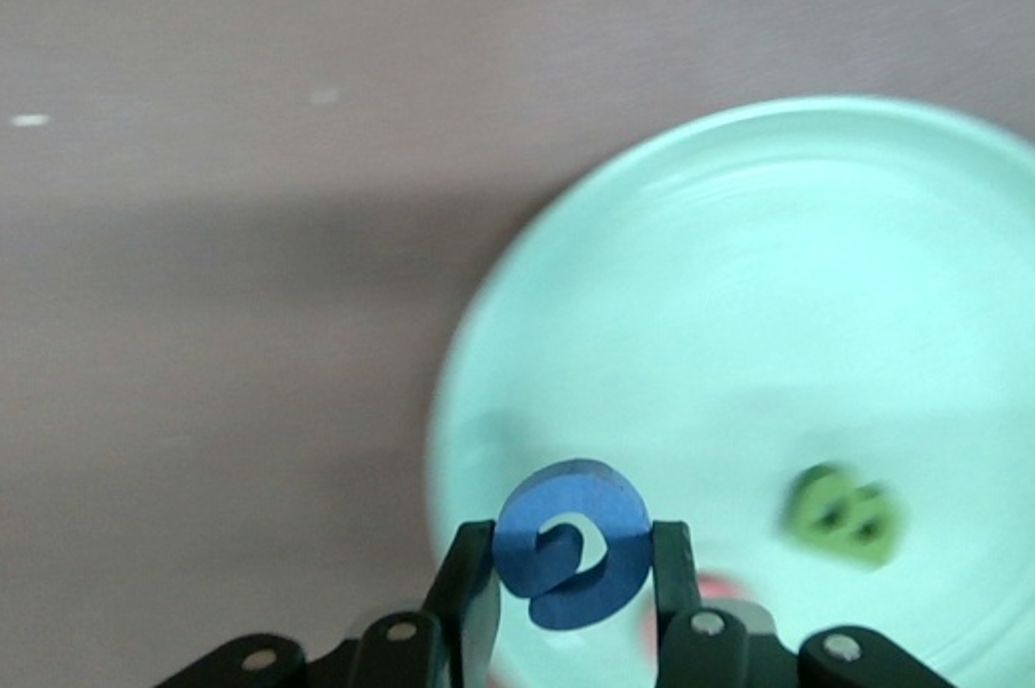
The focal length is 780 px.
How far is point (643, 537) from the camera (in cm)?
14.8
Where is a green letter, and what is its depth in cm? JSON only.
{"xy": [843, 515], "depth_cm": 22.0}
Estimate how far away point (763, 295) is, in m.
0.214
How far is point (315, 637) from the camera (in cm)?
23.5
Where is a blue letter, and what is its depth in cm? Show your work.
Location: (573, 545)
Endpoints: (537, 472), (610, 616)
Apparent size = sqrt((610 - 537)^2 + (616 - 472)^2) = 161 px
True size ≈ 3.1 cm
Depth = focal length * true size / apparent size = 780 * 3.1 / 161 = 15.0 cm
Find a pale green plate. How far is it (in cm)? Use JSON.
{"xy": [879, 301], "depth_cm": 21.4}
